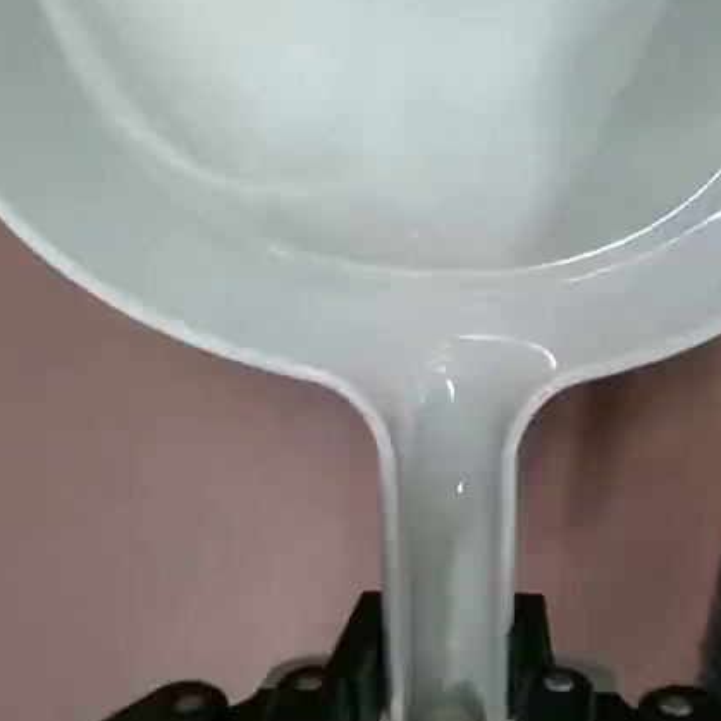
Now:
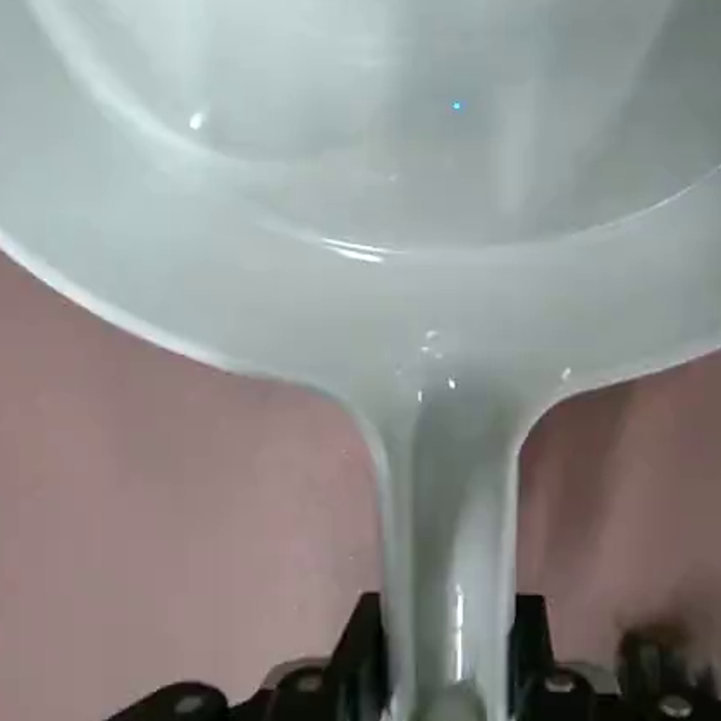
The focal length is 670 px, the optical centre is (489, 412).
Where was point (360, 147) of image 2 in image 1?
out of view
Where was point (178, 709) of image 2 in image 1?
on the gripper
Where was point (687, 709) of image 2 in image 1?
on the gripper
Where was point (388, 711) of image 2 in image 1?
moved
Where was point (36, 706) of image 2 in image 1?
[162, 490]
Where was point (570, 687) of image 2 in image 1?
on the gripper
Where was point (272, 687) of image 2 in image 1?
on the gripper
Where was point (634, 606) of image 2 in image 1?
out of view
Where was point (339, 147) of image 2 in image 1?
out of view
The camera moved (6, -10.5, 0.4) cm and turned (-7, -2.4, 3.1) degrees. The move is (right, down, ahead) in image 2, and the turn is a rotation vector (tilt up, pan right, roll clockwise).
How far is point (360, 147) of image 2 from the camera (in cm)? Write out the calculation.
In image 1: out of view, so can't triangulate
Estimated depth ~ 17.4 cm
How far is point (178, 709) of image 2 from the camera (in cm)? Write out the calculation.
In image 1: it moves with the camera, so can't triangulate
Estimated depth ~ 10.1 cm
